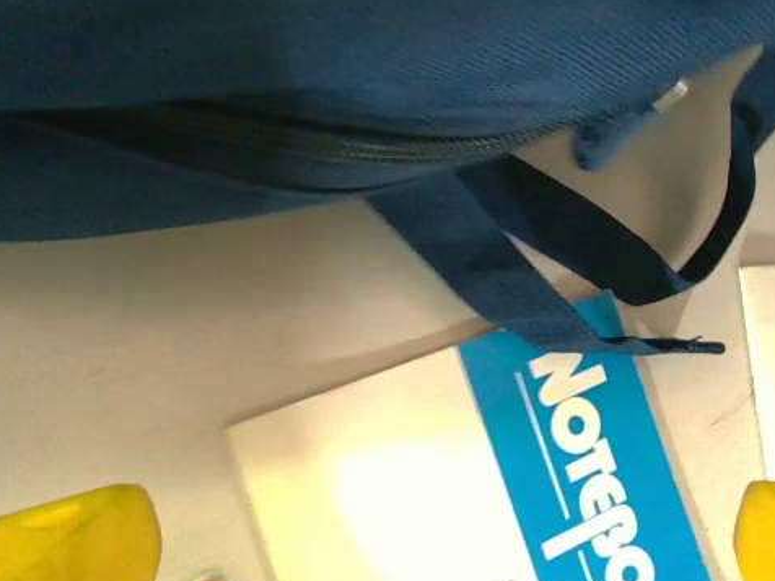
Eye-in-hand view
Ignoring sideways offset, the strap at (516, 256) is ahead of the fingertips along the tool axis by 10 cm.
Relative to the end effector, the strap at (516, 256) falls on the right.
The lateral offset of the blue-banded book at (565, 493) from the gripper fingertips is 4 cm to the right.
Only counting the approach direction, the blue-banded book at (565, 493) is forward of the fingertip plane by 9 cm.
